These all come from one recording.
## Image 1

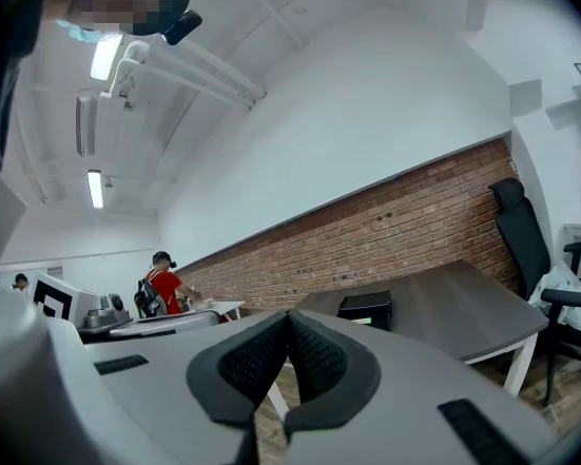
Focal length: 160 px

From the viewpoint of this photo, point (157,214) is 3.56 metres away.
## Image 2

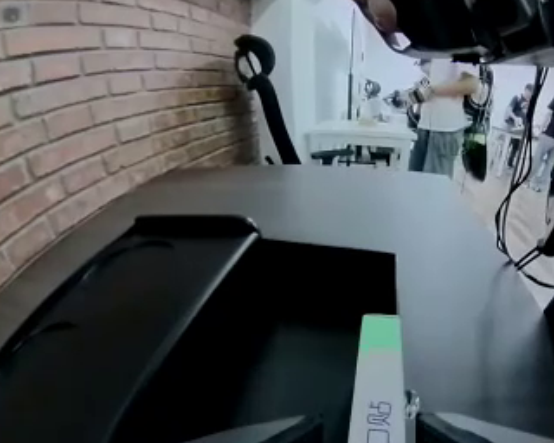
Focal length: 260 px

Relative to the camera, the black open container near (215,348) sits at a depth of 0.18 metres.
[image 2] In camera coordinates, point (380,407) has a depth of 0.08 metres.
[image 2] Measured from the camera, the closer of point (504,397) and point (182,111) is point (504,397).
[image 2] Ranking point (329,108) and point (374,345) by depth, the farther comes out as point (329,108).
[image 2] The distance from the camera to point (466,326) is 0.18 metres.
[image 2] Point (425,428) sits 0.06 metres from the camera.
